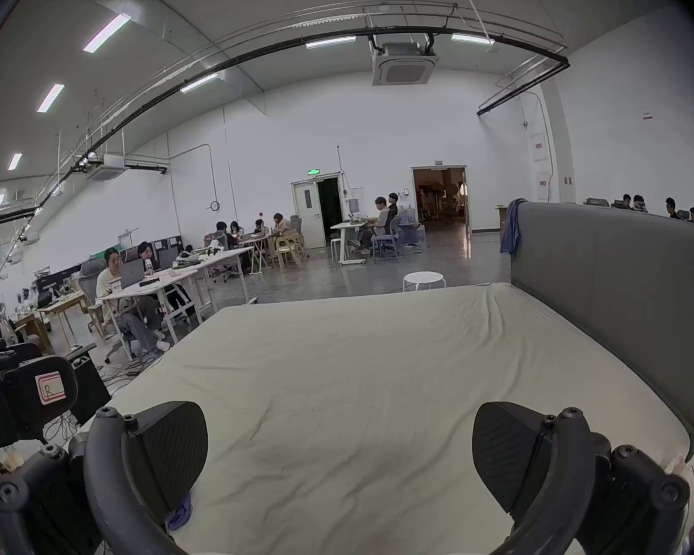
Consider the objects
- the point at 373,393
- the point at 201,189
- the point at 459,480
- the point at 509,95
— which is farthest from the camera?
the point at 201,189

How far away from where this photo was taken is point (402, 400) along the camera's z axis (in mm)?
645

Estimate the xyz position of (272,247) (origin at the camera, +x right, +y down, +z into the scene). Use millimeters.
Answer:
(-1699, -701, 5529)

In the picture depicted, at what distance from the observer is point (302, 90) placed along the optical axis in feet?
19.87

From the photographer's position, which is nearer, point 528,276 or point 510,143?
point 528,276

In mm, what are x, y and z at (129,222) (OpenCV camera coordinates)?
(-8948, -2355, 7517)

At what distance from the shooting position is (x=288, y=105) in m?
6.22

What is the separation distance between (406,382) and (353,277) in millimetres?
3222

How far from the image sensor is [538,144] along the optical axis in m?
5.33

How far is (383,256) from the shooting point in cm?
509.3

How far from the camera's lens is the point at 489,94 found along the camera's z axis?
5.56m

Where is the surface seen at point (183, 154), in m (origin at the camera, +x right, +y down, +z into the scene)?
(-5.641, -4.356, 6.749)

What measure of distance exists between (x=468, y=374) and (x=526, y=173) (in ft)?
27.40

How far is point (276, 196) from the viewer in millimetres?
7015

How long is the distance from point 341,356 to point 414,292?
2.405 ft

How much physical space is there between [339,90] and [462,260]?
5922 millimetres

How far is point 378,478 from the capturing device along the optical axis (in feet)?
1.36

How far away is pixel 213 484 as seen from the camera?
15.37 inches

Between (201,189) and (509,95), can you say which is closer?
(509,95)

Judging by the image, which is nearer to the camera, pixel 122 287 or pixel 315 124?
pixel 122 287

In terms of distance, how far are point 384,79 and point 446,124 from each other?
3.66m

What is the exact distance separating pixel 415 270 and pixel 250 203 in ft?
18.44

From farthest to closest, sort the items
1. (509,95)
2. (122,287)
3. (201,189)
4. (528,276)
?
(201,189) > (509,95) > (122,287) > (528,276)
